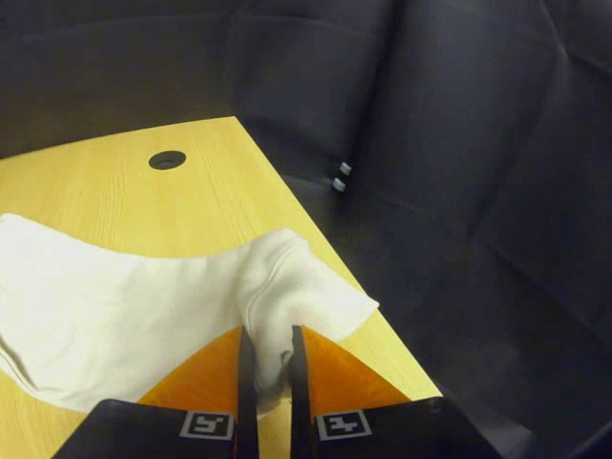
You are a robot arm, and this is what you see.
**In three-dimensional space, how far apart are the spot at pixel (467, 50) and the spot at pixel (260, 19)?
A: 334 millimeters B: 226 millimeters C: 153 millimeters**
A: 334 millimeters

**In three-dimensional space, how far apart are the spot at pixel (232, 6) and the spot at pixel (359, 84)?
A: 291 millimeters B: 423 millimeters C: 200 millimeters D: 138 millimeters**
A: 291 millimeters

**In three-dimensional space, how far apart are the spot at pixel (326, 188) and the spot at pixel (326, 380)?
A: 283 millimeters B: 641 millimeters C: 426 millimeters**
B: 641 millimeters

